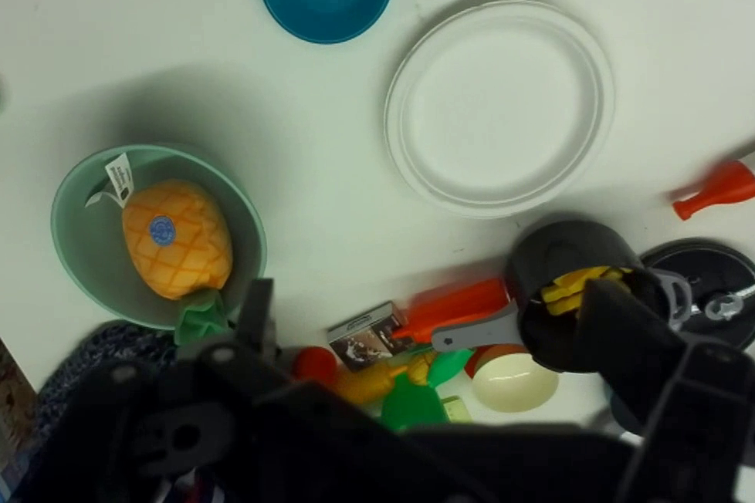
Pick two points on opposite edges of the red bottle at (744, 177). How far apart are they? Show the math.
Physical size: about 3.4 cm
Opposite edges: (735, 158), (754, 197)
Size in the image = sqrt((754 - 735)^2 + (197 - 158)^2) = 43 px
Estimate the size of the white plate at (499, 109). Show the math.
Physical size: about 17.2 cm
Opposite edges: (421, 194), (574, 20)
Size in the image = sqrt((574 - 421)^2 + (194 - 20)^2) = 232 px
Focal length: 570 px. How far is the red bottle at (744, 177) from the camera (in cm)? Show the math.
Depth = focal length * physical size / size in the image = 570 * 3.4 / 43 = 45.1 cm
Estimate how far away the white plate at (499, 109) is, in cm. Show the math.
Depth = focal length * physical size / size in the image = 570 * 17.2 / 232 = 42.3 cm
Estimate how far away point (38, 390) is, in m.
0.648
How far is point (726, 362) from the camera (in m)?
0.112
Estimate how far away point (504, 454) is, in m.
0.090
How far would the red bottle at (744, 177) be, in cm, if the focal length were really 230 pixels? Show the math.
Depth = focal length * physical size / size in the image = 230 * 3.4 / 43 = 18.2 cm
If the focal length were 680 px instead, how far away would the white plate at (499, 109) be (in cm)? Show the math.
Depth = focal length * physical size / size in the image = 680 * 17.2 / 232 = 50.4 cm
